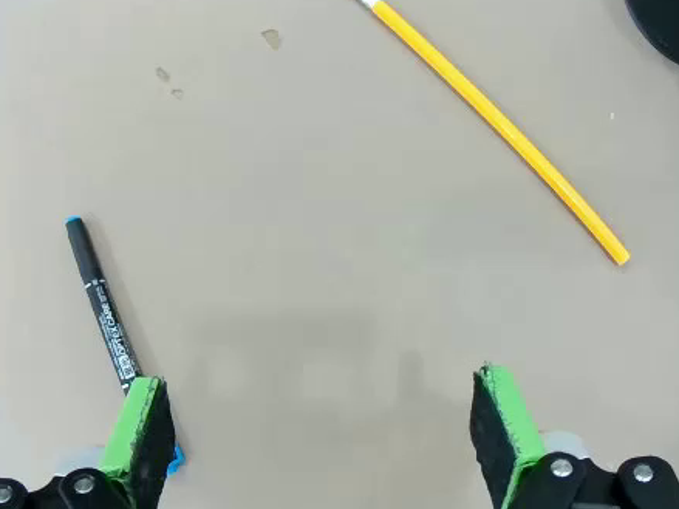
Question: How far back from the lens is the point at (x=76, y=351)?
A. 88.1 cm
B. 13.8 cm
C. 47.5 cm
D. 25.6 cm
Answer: D.

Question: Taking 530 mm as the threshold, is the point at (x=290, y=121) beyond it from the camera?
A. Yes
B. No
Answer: B.

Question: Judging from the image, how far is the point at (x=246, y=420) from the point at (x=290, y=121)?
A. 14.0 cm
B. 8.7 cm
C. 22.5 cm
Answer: A.

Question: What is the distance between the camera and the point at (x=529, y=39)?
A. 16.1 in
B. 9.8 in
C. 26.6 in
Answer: B.

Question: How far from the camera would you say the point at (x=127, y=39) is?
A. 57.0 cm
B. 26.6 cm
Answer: B.

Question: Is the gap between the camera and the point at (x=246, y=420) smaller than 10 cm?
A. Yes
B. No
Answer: B.

